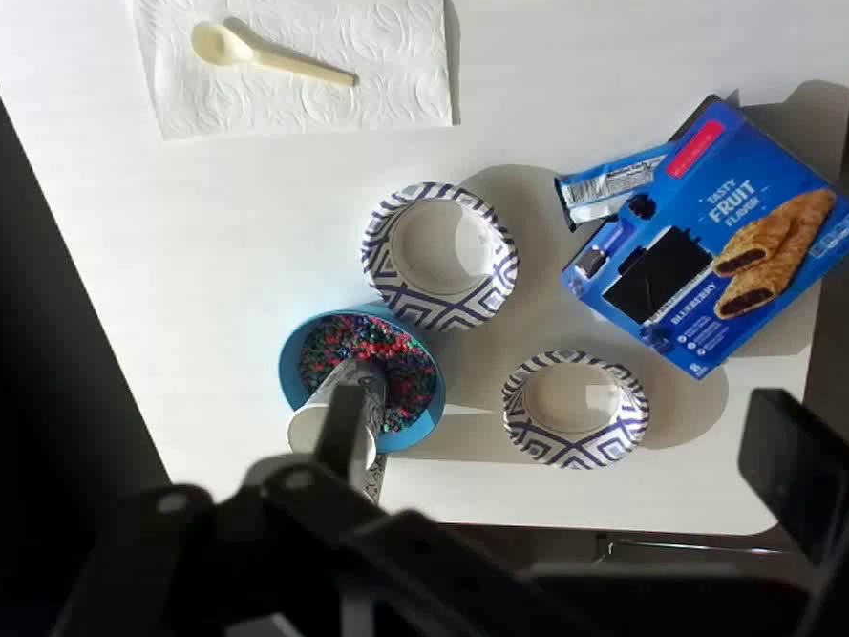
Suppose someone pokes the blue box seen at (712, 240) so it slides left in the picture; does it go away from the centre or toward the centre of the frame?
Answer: toward the centre
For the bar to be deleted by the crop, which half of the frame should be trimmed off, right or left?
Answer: right
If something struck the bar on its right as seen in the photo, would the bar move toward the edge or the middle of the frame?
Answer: the middle
